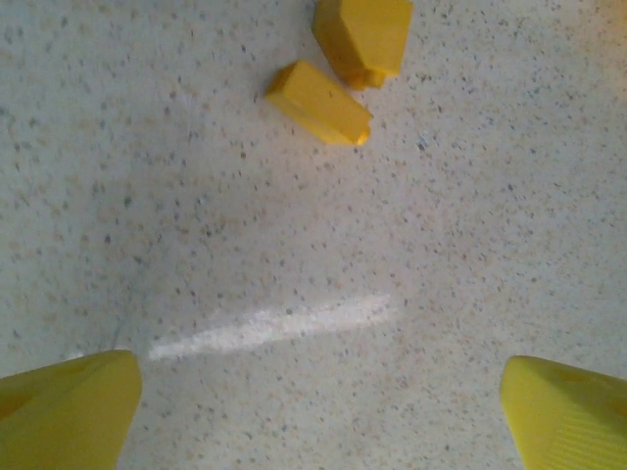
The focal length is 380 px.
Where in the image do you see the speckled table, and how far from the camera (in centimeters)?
(294, 245), 19.6 centimeters

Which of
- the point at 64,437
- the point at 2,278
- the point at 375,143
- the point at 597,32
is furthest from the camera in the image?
the point at 597,32

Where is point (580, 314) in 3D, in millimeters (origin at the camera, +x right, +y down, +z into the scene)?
(207, 62, 292)

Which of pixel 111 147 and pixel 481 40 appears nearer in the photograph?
pixel 111 147

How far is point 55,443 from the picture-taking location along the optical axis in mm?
66

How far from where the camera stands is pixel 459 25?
19.7 centimetres

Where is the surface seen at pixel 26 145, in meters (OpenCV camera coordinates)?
(-0.112, -0.035, 0.147)

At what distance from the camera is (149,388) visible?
0.189m

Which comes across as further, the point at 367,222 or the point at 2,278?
the point at 367,222

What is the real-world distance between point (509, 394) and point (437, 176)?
14.6 centimetres

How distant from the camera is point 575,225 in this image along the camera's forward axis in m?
0.265

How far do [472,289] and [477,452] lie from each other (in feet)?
0.470

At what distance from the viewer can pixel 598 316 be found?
0.301m

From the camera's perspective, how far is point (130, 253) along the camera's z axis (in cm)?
17.0

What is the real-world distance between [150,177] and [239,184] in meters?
0.039

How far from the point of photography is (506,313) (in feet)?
0.865

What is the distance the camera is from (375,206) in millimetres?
207

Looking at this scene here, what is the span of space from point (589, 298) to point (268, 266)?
256mm
